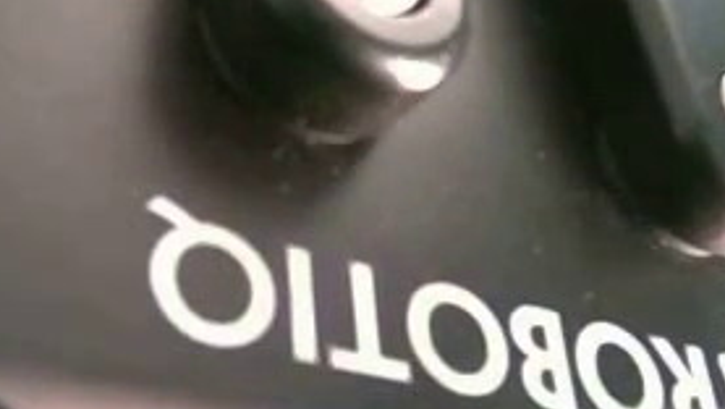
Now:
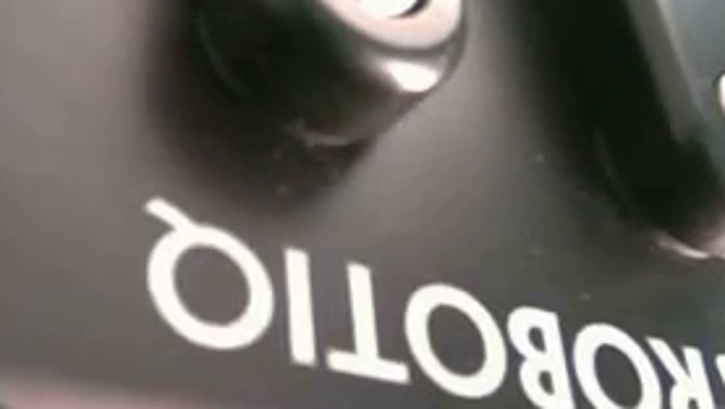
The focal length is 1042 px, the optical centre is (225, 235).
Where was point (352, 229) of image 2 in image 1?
moved
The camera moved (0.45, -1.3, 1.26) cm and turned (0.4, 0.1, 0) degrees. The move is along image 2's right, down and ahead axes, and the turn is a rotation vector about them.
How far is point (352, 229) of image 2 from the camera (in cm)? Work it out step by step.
Same point in image 1: it moved, so can't triangulate
Depth ≈ 7.6 cm
